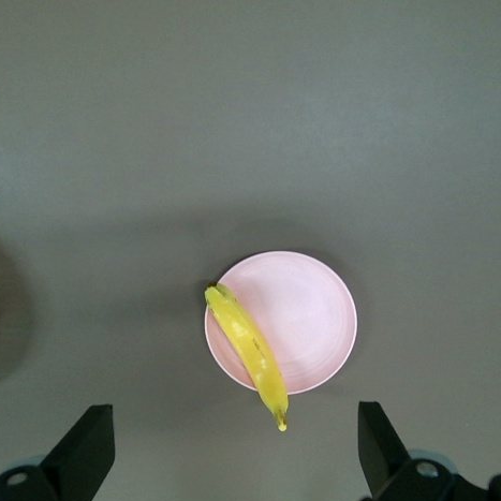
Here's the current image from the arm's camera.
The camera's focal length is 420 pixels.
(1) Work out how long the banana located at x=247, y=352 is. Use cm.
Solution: 17.9 cm or so.
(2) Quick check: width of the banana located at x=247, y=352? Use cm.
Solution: It measures about 3.8 cm.
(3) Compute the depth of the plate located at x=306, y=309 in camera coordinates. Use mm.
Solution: Around 551 mm.
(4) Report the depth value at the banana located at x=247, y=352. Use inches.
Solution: Around 20.7 in.
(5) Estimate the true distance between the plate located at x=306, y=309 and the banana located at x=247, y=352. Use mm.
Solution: Looks like 96 mm.
